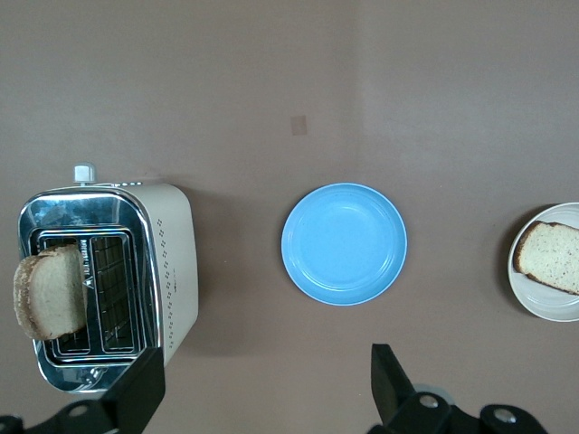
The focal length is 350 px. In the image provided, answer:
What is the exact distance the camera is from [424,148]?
55.8cm

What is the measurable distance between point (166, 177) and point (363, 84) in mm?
345

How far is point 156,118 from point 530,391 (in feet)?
2.588

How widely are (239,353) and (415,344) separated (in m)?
0.305

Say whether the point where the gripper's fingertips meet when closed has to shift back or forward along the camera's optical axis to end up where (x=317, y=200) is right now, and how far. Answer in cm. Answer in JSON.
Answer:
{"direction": "forward", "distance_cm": 39.1}

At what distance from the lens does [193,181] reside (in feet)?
1.850

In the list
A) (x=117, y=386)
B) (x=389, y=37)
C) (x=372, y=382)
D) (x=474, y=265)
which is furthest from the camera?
(x=474, y=265)

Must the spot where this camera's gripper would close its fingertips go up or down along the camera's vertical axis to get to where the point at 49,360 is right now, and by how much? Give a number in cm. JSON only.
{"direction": "down", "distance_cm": 10.4}

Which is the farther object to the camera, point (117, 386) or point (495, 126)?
point (495, 126)

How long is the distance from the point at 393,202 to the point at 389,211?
2.3 cm

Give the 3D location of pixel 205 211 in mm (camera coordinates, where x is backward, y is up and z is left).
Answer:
(-571, 16, 141)

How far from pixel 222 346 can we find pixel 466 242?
0.449 metres

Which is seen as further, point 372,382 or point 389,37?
point 389,37

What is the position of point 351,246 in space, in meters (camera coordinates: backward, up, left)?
(-0.573, -0.042, -0.096)

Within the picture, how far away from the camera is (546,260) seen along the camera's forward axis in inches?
22.13

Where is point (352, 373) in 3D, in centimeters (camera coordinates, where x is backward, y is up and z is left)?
(-61.0, -26.8, -10.5)

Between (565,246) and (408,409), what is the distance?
611 mm

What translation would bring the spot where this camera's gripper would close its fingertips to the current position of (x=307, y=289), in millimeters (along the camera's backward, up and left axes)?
(-406, -50, -34)

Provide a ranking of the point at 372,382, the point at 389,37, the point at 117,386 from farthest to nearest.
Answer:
the point at 389,37
the point at 372,382
the point at 117,386

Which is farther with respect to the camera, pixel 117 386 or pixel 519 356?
pixel 519 356

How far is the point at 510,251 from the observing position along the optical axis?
0.564m

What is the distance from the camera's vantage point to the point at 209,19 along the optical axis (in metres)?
0.530

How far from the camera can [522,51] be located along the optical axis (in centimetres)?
53.7

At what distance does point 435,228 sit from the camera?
575mm

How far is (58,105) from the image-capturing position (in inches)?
21.54

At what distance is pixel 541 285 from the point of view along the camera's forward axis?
1.899 feet

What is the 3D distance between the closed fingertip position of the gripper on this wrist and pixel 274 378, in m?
0.496
